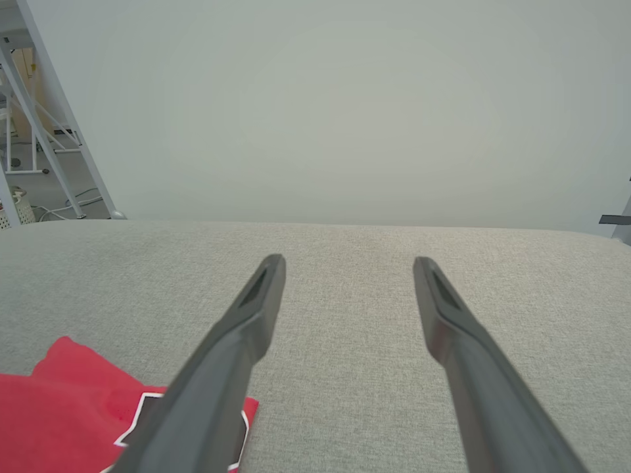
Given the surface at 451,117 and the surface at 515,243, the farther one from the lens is the surface at 451,117.
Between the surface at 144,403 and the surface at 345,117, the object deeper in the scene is the surface at 345,117.
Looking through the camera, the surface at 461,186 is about 0.628 m away.
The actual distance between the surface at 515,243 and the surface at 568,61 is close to 0.327 m.
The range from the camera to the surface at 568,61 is 0.476 m.
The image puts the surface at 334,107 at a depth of 0.606 m.
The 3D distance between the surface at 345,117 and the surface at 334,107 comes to 0.027 m.
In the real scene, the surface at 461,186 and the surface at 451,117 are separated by 0.138 m, point to point.
